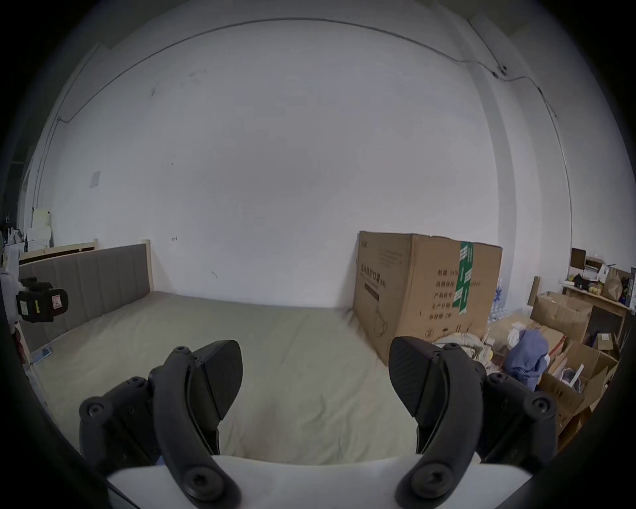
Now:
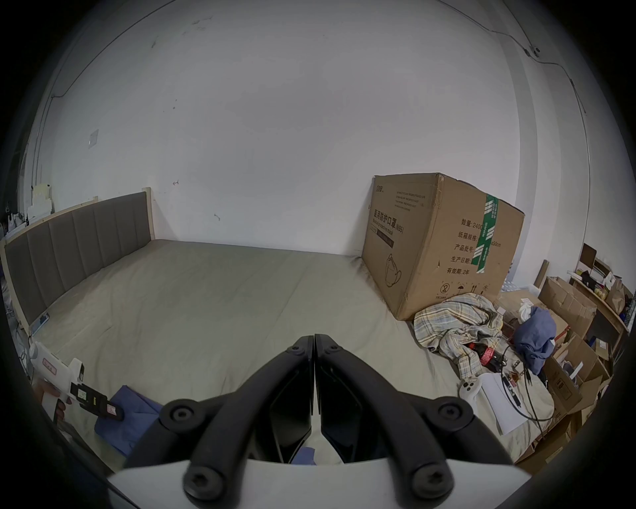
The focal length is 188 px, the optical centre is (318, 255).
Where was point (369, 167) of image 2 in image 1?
[354, 223]
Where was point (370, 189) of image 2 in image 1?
[356, 244]
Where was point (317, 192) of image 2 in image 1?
[307, 251]
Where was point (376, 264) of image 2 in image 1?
[365, 315]
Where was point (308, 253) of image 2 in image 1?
[302, 308]
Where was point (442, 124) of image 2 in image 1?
[419, 172]
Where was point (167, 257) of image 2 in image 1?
[167, 311]
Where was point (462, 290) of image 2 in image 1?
[446, 332]
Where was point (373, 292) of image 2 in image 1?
[364, 343]
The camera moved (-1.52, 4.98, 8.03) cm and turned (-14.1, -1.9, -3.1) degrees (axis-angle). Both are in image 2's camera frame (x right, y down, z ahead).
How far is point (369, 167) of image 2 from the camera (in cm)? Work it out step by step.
In image 1: (354, 223)
Lens distortion: too large to triangulate
Depth ≈ 97.7 cm
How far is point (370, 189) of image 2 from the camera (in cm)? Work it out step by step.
In image 1: (356, 244)
Lens distortion: small
Without the rotation = (356, 244) rotated by (14.1, 1.9, 3.1) degrees = (366, 198)
Disparity in y = 198 - 189 = 9 px, too small to triangulate
Depth ≈ 102.6 cm
